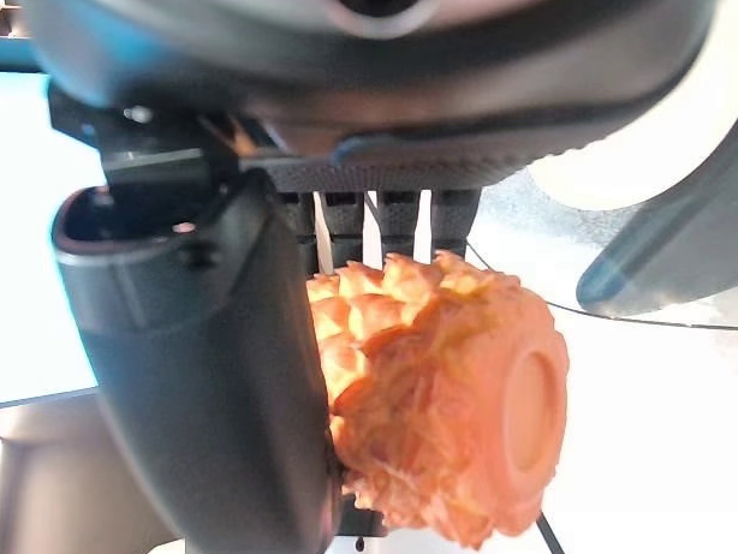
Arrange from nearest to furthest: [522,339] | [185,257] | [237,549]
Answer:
1. [185,257]
2. [237,549]
3. [522,339]

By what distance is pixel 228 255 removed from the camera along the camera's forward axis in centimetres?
4.9

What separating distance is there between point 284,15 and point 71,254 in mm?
38

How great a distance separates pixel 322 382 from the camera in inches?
2.91

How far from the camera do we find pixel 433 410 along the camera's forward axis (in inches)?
3.13

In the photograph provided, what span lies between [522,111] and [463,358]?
0.05m

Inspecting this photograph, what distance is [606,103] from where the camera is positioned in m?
0.05

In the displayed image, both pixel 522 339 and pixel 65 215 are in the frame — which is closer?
pixel 65 215

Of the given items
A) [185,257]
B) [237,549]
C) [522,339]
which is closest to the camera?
[185,257]

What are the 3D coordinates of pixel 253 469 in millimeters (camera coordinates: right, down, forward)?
(-20, 33, 60)

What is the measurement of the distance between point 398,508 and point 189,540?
1.68 inches

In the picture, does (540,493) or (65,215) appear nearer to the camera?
(65,215)

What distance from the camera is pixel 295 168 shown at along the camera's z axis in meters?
0.09

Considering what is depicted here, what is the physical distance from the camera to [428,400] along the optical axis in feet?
0.26

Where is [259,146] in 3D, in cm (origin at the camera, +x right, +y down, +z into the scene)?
(-1.7, -2.0, 5.5)

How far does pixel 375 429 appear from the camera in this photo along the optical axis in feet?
0.27

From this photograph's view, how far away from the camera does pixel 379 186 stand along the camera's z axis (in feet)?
0.31

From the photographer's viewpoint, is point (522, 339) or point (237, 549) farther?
point (522, 339)

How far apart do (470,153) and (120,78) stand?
4.8 cm

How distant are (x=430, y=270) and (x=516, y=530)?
2.74 inches

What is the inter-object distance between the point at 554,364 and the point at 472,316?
0.03 metres

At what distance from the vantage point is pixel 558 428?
0.10 m

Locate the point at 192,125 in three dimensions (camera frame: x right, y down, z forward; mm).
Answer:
(-23, -20, 48)
